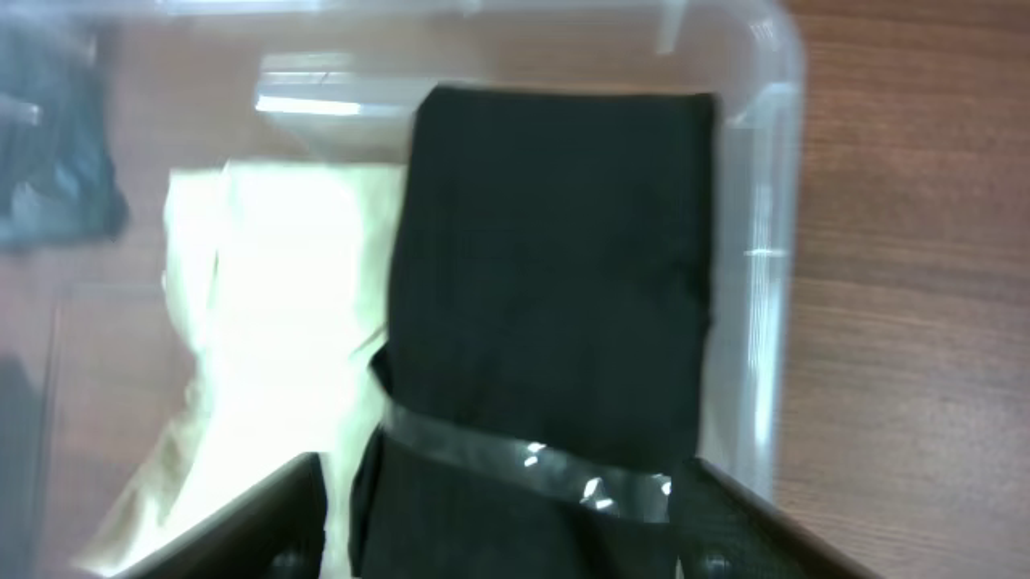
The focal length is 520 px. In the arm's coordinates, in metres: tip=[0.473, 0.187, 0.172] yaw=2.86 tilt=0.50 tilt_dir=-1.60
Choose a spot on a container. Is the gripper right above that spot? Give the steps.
Container: at (251, 79)
Going straight down, the gripper lands at: (559, 374)
Offset right in the picture ≈ -0.184 m
Offset up in the picture ≈ 0.172 m
Picture right, in the arm's axes = (cos(yaw), sin(yaw)) = (cos(2.86), sin(2.86)) = (-0.961, 0.278)
Picture up, in the arm's axes = (-sin(yaw), cos(yaw)) = (-0.278, -0.961)
Move = offset right × picture right + offset up × picture up = -0.184 × (-0.961, 0.278) + 0.172 × (-0.278, -0.961) = (0.129, -0.216) m
Target = tip + move = (0.473, 0.187) + (0.129, -0.216) = (0.602, -0.029) m
Length of the move = √(0.129² + (-0.216)²) = 0.252 m
Lined up (within 0.02 m)? 0.252 ≥ 0.02, so no
